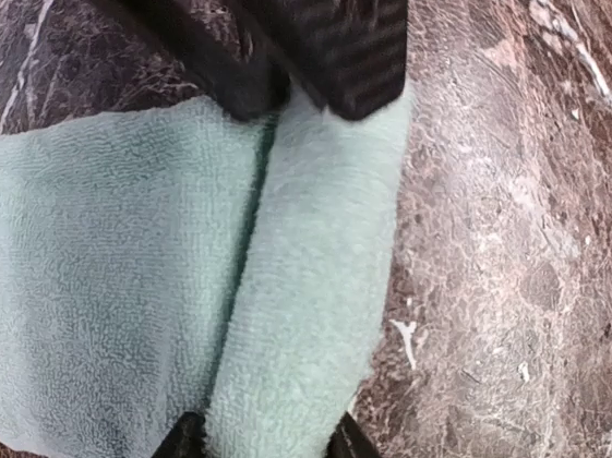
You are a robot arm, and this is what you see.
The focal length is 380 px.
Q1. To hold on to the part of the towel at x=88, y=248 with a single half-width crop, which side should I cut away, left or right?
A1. right

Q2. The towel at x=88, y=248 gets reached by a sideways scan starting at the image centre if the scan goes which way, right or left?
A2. left

